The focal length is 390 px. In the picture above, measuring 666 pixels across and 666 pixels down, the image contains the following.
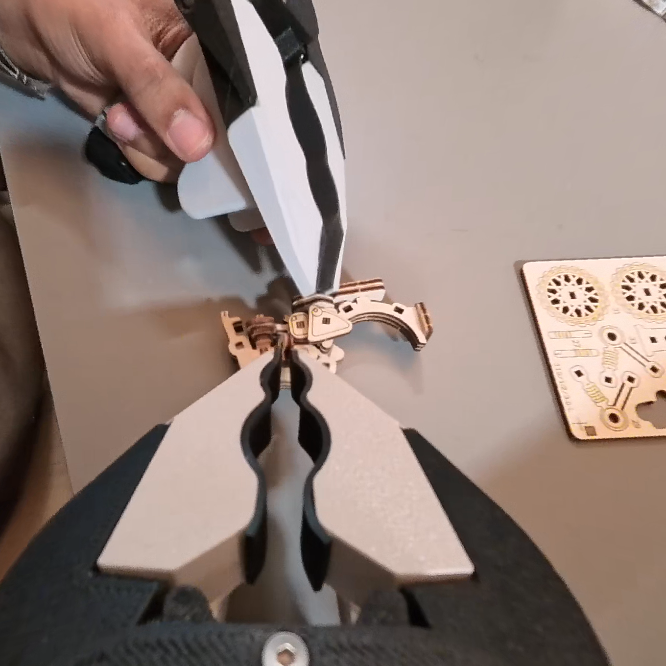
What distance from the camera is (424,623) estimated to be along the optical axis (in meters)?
0.055

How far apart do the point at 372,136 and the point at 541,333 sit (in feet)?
0.490

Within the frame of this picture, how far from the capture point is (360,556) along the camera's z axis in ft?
0.205

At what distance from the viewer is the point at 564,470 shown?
0.565ft

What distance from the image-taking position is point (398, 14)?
1.030 feet

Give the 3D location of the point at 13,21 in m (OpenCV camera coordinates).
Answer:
(-0.147, -0.140, 0.185)

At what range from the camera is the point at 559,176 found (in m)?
0.252

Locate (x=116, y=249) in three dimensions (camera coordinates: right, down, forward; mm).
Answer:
(-115, -43, 204)

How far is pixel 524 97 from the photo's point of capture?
11.09 inches

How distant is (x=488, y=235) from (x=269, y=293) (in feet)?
0.396

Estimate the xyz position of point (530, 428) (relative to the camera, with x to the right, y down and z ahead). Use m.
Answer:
(0.085, 0.044, 0.180)

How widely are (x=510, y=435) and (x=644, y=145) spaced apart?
0.665 ft

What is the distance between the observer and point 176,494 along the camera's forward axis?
2.76 inches

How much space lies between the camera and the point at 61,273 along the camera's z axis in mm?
195

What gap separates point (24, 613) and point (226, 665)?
0.032 metres

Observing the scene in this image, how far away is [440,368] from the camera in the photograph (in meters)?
0.189
